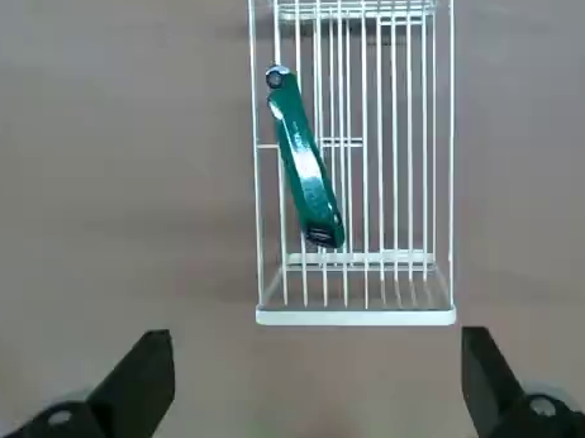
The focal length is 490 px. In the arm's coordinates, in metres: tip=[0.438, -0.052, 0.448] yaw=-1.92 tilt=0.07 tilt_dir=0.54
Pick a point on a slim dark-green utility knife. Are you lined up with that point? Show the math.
Slim dark-green utility knife: pixel (312, 189)
Where the gripper would land: (360, 183)
Offset right in the image ≈ -0.039 m
Offset up in the image ≈ 0.009 m
Image right, in the arm's axes = (cos(yaw), sin(yaw)) = (cos(-1.92), sin(-1.92)) = (-0.342, -0.940)
Image up, in the arm's axes = (-sin(yaw), cos(yaw)) = (0.940, -0.342)
Move = offset right × image right + offset up × image up = -0.039 × (-0.342, -0.940) + 0.009 × (0.940, -0.342) = (0.022, 0.034) m
Goal = tip + move = (0.438, -0.052) + (0.022, 0.034) = (0.460, -0.018) m
Length of the move = √(0.022² + 0.034²) = 0.040 m
Lined up (within 0.02 m)? 0.040 ≥ 0.02, so no
